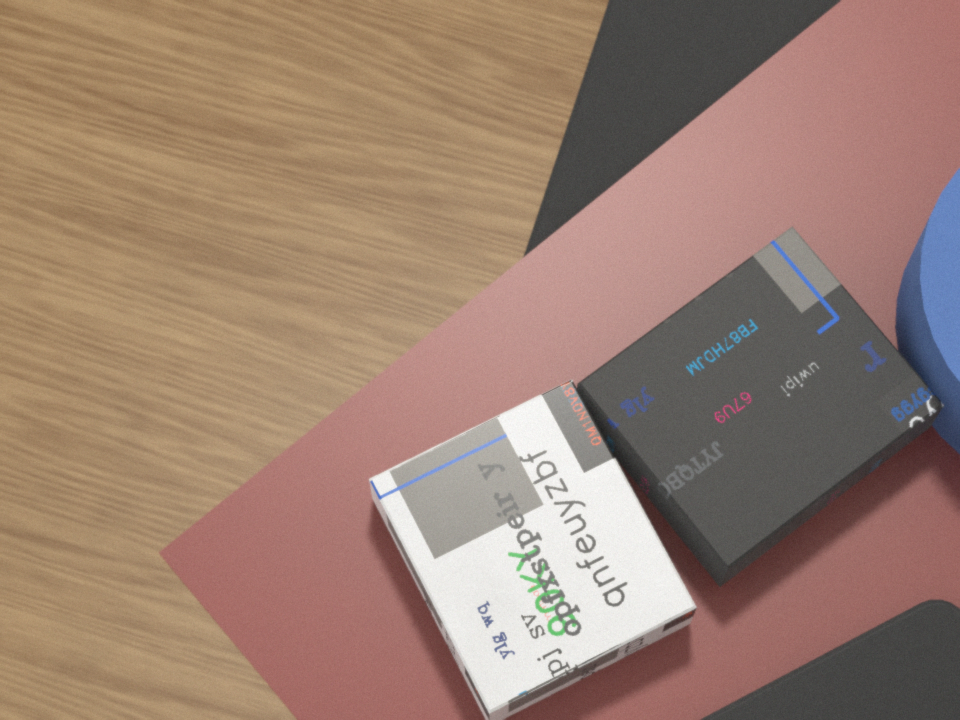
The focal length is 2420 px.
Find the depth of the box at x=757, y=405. about 755 mm
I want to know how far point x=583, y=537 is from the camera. about 744 mm
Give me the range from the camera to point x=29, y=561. about 1626 mm
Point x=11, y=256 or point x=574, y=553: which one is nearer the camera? point x=574, y=553
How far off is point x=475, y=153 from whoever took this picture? about 1713 mm
